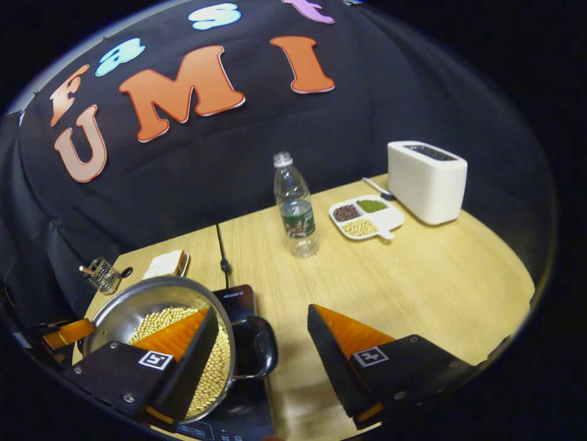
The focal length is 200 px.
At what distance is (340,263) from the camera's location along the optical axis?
0.365m

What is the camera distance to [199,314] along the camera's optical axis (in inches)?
4.59

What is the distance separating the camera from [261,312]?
0.976 feet

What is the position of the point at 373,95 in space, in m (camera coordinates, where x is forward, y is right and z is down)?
(0.573, 0.344, -0.546)

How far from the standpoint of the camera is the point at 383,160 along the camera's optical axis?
2.382 ft

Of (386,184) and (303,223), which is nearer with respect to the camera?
(303,223)

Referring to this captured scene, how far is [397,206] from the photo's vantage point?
1.593ft

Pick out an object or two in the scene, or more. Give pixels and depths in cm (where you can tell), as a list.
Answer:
- wooden table (417, 287): 26.8 cm
- black cable (221, 245)
- water bottle (295, 206)
- pot (141, 305): 22.3 cm
- white toaster (426, 180)
- cooktop (236, 296): 27.1 cm

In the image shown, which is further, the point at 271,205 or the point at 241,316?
the point at 271,205

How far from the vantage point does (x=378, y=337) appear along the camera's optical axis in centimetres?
8.7

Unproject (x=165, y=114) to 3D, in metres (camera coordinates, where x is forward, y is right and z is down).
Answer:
(0.416, -0.364, -0.371)

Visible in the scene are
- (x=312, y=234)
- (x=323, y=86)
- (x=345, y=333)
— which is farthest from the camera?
(x=323, y=86)

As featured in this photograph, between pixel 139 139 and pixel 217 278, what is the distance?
0.538m

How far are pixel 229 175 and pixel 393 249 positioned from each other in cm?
52.6

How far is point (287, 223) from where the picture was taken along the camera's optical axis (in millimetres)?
361

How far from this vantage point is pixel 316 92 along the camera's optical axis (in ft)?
1.756

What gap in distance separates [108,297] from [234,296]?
1.519 ft

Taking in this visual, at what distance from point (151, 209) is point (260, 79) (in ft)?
2.043
